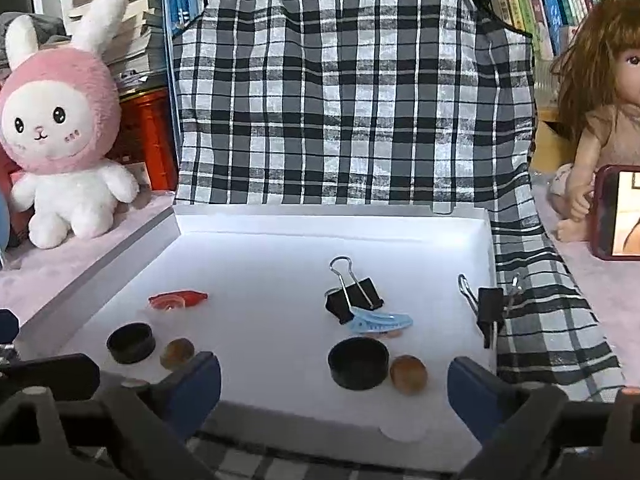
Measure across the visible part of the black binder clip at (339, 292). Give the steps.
Real size ≈ 3.2 cm
Opposite edges: (325, 301), (366, 277)
Size in pixels = √((366 − 325)² + (301 − 277)²) = 48 px
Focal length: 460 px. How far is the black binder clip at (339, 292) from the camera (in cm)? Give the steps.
Distance = focal length × real size / size in pixels = 460 × 3.2 / 48 = 30.7 cm
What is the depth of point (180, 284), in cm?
37.1
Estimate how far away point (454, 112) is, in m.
0.45
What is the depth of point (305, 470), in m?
0.20
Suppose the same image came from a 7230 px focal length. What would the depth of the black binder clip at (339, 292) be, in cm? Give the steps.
Distance = focal length × real size / size in pixels = 7230 × 3.2 / 48 = 482.0 cm
